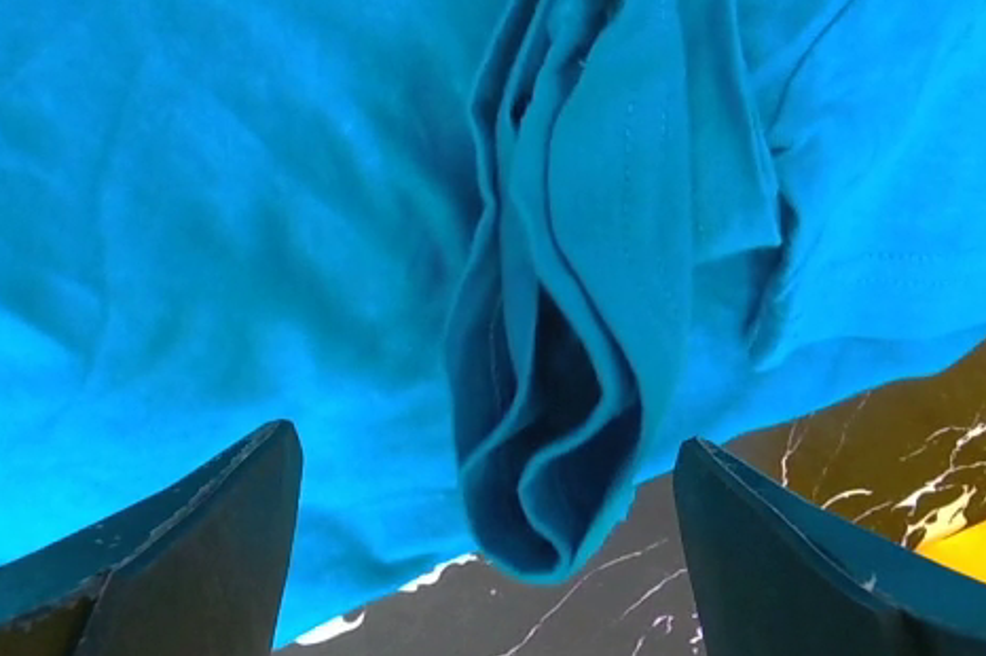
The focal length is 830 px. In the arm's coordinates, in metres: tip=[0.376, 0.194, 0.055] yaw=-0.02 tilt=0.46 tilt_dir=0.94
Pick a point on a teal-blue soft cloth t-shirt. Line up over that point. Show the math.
Teal-blue soft cloth t-shirt: at (128, 149)
Going straight down, the gripper lands at: (483, 455)
Error right in the picture ≈ -0.051 m
Error up in the picture ≈ 0.054 m
Picture right, in the arm's axes = (cos(yaw), sin(yaw)) = (cos(-0.02), sin(-0.02)) = (1.000, -0.020)
Picture up, in the arm's axes = (-sin(yaw), cos(yaw)) = (0.020, 1.000)
Move = error right * picture right + error up * picture up = -0.051 * (1.000, -0.020) + 0.054 * (0.020, 1.000) = (-0.050, 0.055) m
Target = tip + move = (0.376, 0.194) + (-0.050, 0.055) = (0.326, 0.249) m
Distance to move = sqrt((-0.050)^2 + 0.055^2) = 0.074 m
Already lined up (within 0.02 m)? 0.074 >= 0.02, so no
